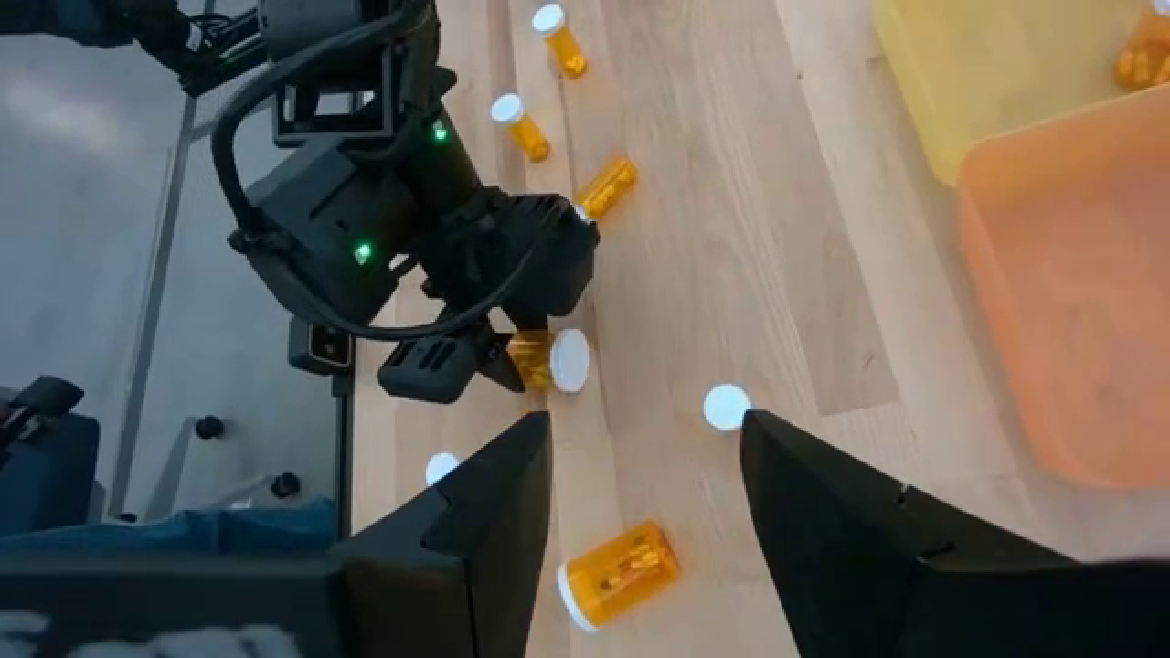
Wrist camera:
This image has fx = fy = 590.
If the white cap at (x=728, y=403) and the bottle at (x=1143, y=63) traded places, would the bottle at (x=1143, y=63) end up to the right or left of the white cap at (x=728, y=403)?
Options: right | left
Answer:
left
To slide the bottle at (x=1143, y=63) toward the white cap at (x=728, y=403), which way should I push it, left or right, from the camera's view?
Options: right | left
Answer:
left
